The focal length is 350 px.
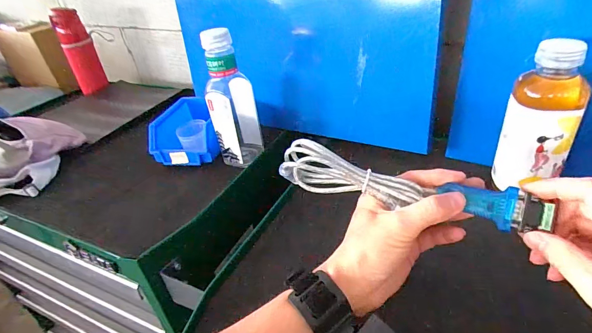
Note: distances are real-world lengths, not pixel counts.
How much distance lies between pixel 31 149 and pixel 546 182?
678mm

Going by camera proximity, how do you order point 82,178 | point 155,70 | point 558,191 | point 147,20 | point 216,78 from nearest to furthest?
point 558,191
point 216,78
point 82,178
point 147,20
point 155,70

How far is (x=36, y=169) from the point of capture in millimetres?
554

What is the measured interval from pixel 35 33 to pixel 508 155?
134.5cm

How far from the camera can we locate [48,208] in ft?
1.864

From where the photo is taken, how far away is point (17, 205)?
538 millimetres

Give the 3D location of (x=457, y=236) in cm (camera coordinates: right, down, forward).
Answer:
(13.7, 6.0, 29.5)

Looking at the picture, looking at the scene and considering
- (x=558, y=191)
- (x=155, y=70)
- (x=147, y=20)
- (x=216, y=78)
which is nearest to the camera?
(x=558, y=191)

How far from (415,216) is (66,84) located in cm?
125.8

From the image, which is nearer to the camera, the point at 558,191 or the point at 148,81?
the point at 558,191

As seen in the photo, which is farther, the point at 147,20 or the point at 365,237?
the point at 147,20

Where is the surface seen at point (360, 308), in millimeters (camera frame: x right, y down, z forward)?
(51, 112, 273)

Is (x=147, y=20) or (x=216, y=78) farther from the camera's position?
(x=147, y=20)

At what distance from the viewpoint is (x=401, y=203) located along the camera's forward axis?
0.296 metres

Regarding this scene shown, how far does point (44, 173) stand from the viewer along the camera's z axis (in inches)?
22.40

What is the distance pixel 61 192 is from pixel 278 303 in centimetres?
52.0

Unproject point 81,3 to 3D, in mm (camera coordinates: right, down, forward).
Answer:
(-636, -482, 1027)

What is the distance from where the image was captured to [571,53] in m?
0.339

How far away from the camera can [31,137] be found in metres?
0.582

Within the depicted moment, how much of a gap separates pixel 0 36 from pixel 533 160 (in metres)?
1.581

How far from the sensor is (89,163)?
663mm

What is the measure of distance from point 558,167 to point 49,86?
1.351 m

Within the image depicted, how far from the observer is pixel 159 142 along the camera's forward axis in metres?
0.562
